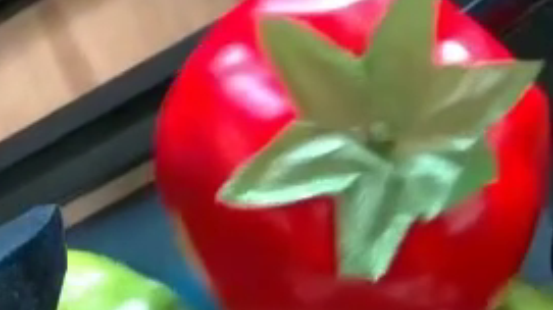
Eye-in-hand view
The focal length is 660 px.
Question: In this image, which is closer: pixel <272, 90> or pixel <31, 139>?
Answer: Pixel <272, 90>

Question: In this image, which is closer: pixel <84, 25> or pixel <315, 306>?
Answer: Pixel <315, 306>

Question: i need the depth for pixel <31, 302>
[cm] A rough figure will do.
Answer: Roughly 9 centimeters

